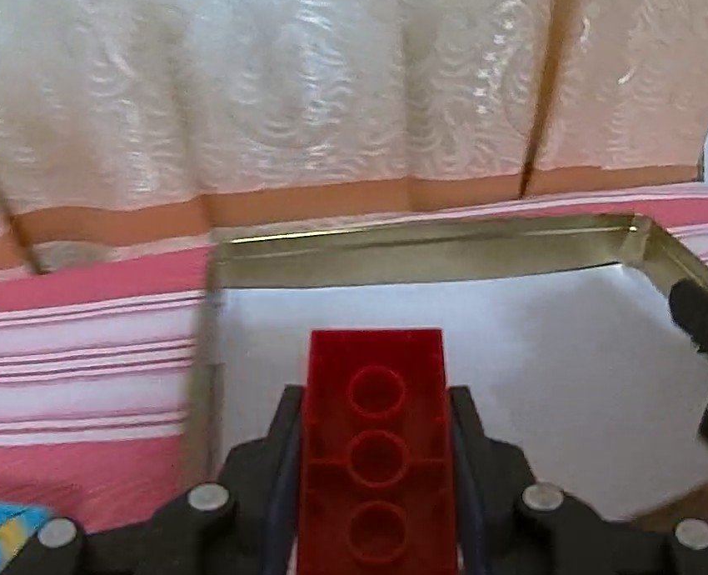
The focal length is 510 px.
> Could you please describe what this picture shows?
A black gripper holds a red toy building block with its hollow underside showing, above a gold-coloured metal tray with a white base on a pink and white striped cloth, with a pale patterned curtain behind.
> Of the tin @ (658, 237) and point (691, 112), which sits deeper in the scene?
point (691, 112)
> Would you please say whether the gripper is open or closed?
Closed on an object
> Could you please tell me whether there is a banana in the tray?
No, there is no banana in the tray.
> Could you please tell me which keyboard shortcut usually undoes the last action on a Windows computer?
Ctrl + Z
